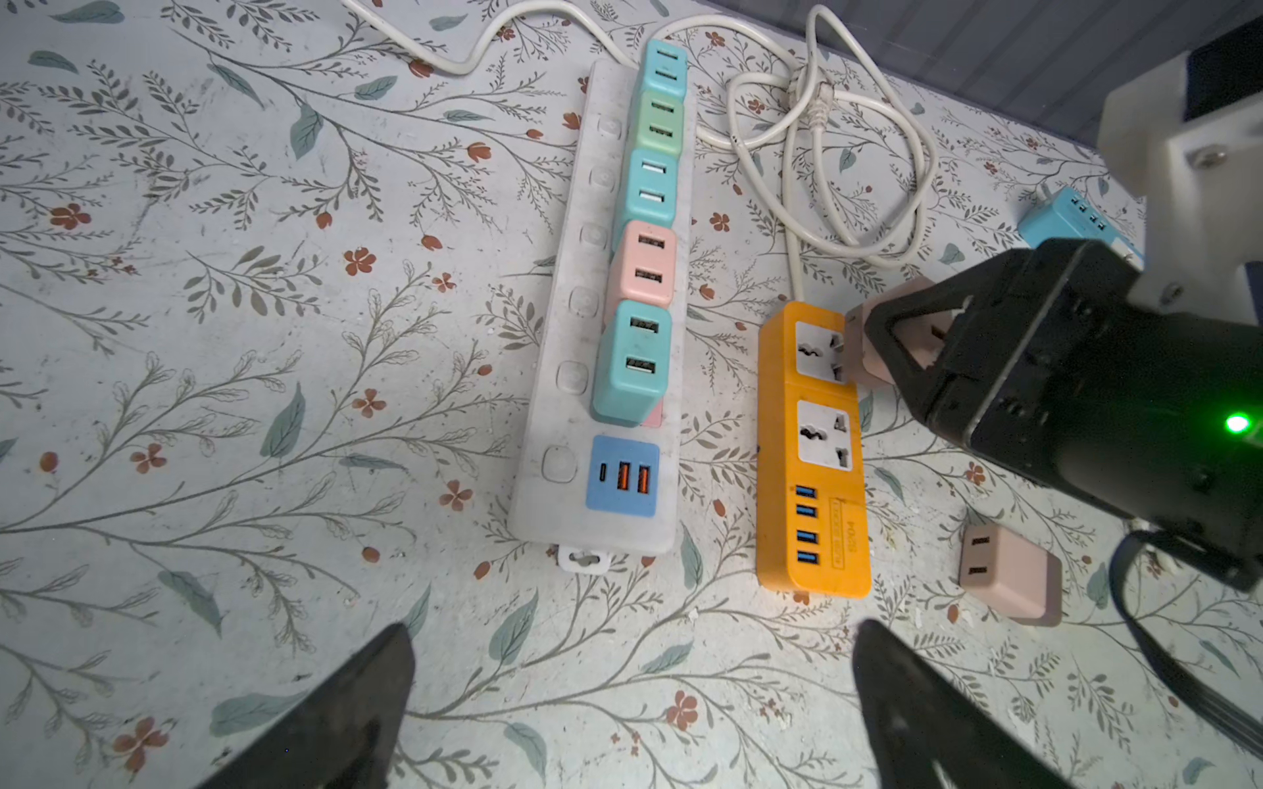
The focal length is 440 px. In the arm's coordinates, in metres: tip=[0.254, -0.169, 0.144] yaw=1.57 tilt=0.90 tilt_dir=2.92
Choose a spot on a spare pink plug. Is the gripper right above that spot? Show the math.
Spare pink plug: pixel (1012, 574)
Spot straight below the gripper: (557, 616)
Offset right in the picture: about 0.258 m
Offset up in the picture: about 0.018 m
Picture right, in the arm's axes = (cos(yaw), sin(yaw)) = (cos(1.57), sin(1.57)) = (0.001, 1.000)
Picture up, in the arm's axes = (-sin(yaw), cos(yaw)) = (-1.000, 0.001)
Move = offset right * picture right + offset up * picture up = 0.258 * (0.001, 1.000) + 0.018 * (-1.000, 0.001) = (-0.018, 0.258) m
New position = tip + move = (0.254, -0.169) + (-0.018, 0.258) = (0.236, 0.089) m
Length of the move = sqrt((-0.018)^2 + 0.258^2) = 0.259 m
Lined up (within 0.02 m)? 0.259 >= 0.02, so no
